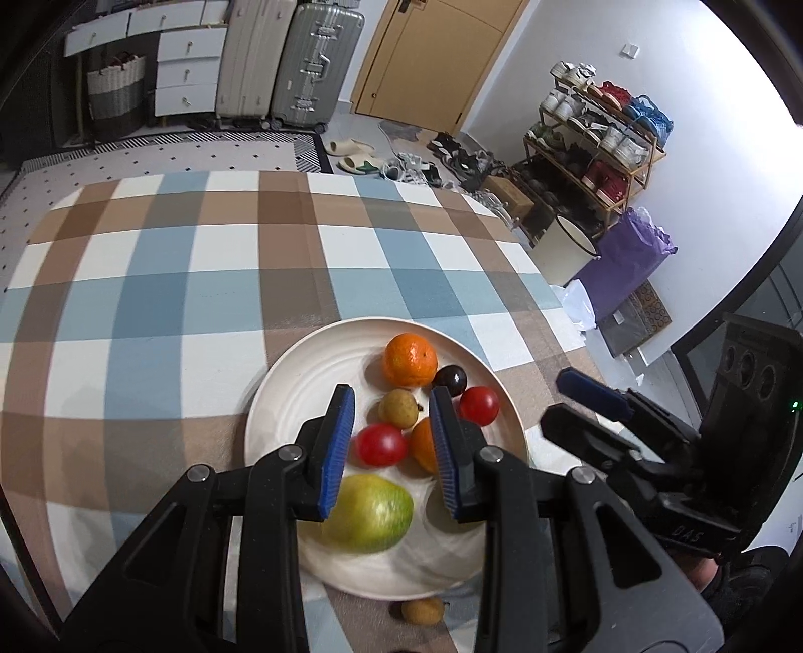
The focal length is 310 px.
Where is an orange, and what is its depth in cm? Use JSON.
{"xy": [411, 359], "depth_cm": 24.9}
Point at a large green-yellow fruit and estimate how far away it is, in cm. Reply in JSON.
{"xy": [372, 513], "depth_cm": 15.2}
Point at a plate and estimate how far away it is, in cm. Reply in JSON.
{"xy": [439, 554], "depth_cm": 18.3}
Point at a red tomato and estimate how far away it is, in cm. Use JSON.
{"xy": [478, 402], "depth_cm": 24.8}
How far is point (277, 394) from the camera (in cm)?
21.4
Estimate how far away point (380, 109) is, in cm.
224.2
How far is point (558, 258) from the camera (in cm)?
136.6
